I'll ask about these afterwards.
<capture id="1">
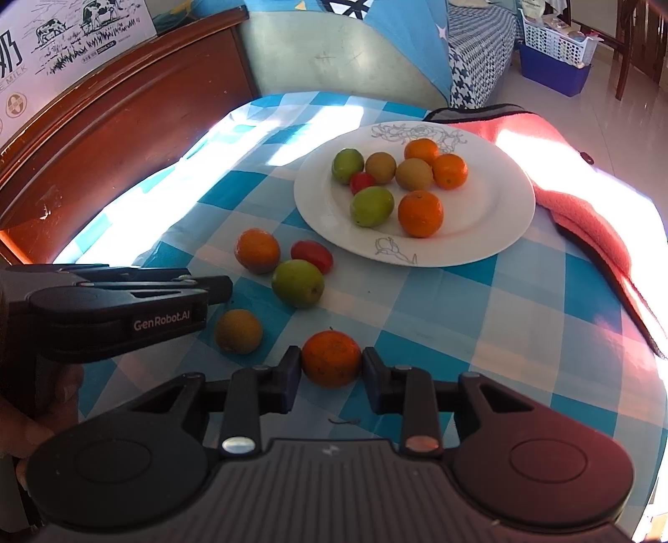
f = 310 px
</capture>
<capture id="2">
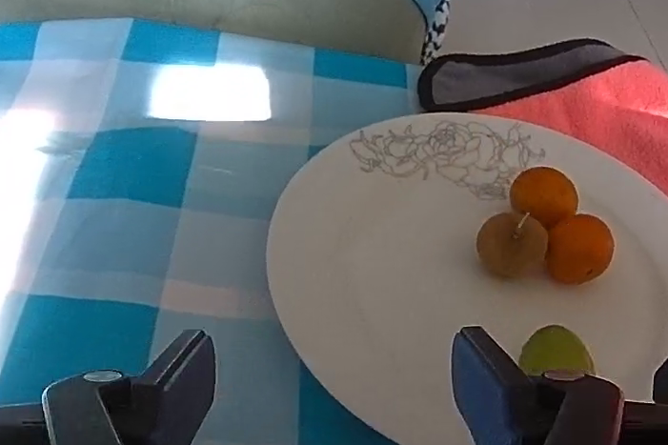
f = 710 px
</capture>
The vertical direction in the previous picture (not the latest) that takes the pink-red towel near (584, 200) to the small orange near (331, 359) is down.
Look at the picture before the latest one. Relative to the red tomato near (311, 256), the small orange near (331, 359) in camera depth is closer.
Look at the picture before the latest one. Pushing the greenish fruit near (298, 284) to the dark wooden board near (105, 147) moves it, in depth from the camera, farther
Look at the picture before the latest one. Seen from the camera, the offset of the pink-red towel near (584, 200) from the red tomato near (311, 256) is 21.2 centimetres to the right, 4.6 centimetres up and 2.7 centimetres back.
